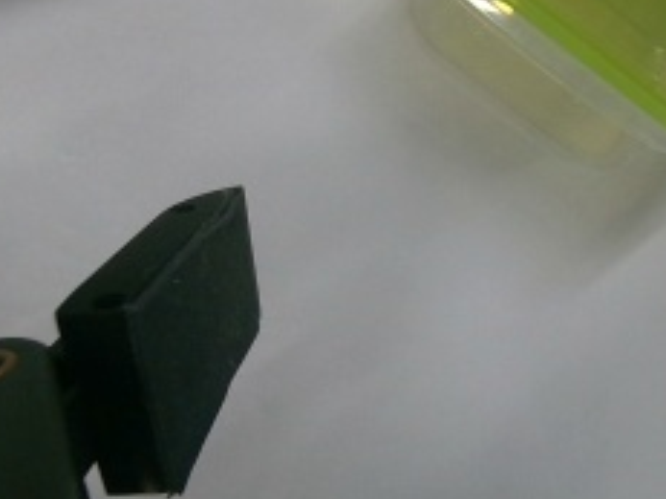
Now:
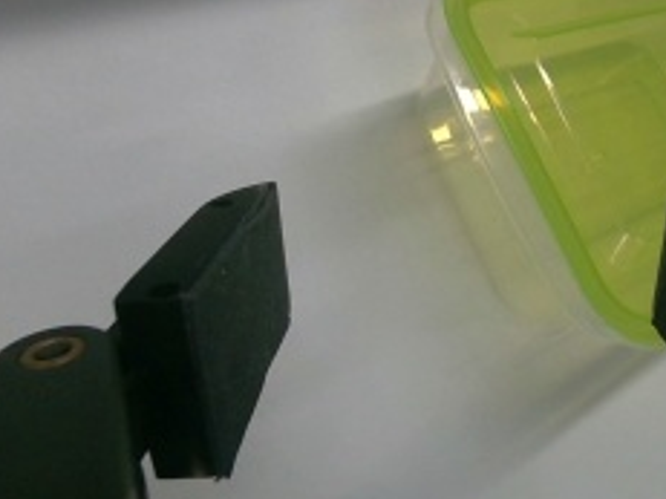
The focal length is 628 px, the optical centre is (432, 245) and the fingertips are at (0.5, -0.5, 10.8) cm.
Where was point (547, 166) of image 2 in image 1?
[556, 13]
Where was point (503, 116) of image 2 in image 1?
out of view
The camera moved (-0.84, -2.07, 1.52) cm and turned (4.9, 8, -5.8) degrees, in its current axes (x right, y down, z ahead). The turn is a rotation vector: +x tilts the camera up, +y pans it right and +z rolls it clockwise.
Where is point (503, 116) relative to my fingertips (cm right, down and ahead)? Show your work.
Match in image 1: out of view, so can't triangulate
Depth by eye: about 15.0 cm
Right of the camera = (x - centre x) * depth / focal length = (503 - 432) * 15.0 / 628 = 1.7 cm
Down from the camera = (y - centre y) * depth / focal length = (116 - 245) * 15.0 / 628 = -3.1 cm
Offset = (right, down, depth) - fingertips = (1.7, -3.1, 15.0) - (0.5, -0.5, 10.8) = (1.2, -2.6, 4.2) cm
Would the fingertips close on that exact spot? no
